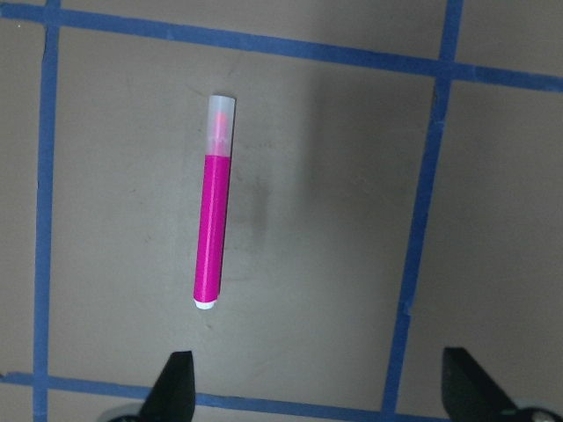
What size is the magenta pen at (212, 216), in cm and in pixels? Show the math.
Real size ≈ 13.5 cm
Endpoints: (205, 309), (222, 96)
Size in pixels = √((222 − 205)² + (309 − 96)²) = 214 px
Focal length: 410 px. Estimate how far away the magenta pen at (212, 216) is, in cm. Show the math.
Depth = focal length × real size ÷ size in pixels = 410 × 13.5 ÷ 214 = 25.9 cm
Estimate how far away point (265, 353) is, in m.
0.281
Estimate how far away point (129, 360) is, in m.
0.281
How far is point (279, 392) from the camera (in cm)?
28.6
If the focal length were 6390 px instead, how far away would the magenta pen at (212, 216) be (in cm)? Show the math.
Depth = focal length × real size ÷ size in pixels = 6390 × 13.5 ÷ 214 = 403.1 cm
